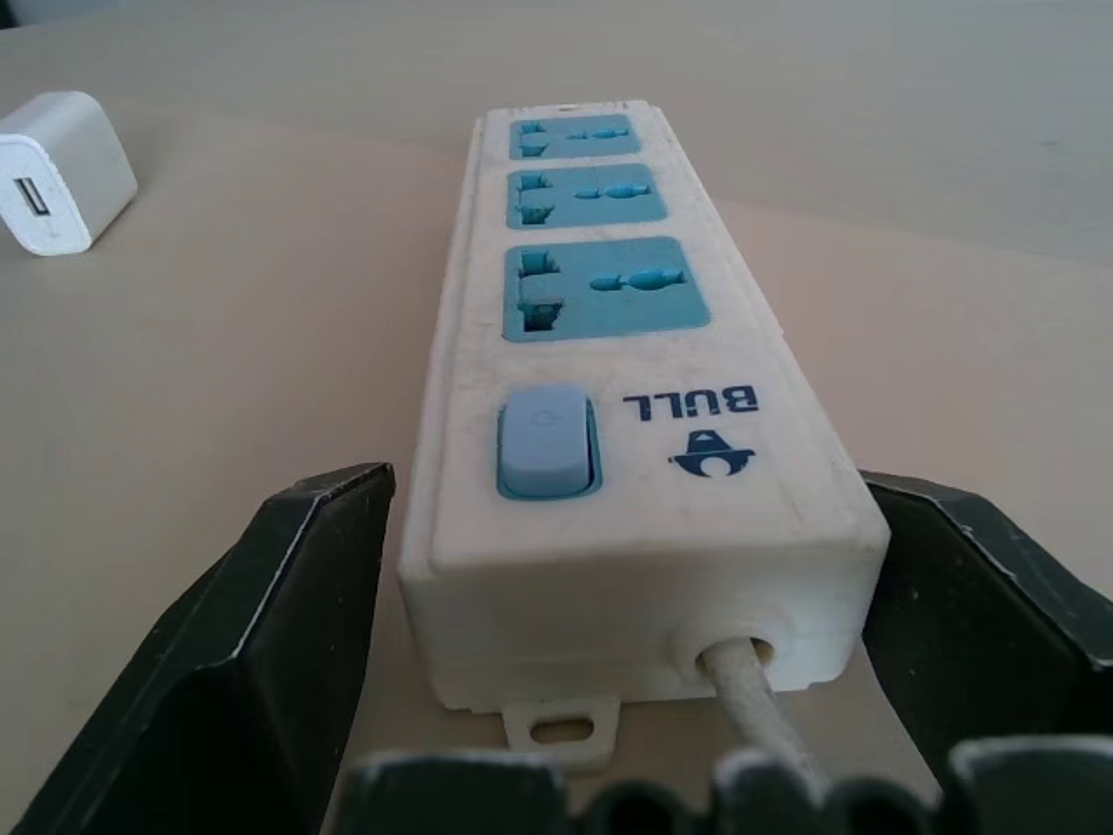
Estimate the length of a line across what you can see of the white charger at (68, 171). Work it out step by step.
True size ≈ 5.2 cm
Edge pixels: (68, 91), (68, 254)
Apparent size = 254 - 91 = 163 px
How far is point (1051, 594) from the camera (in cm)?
6.3
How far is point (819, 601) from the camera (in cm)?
7.7
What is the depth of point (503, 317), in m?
0.107
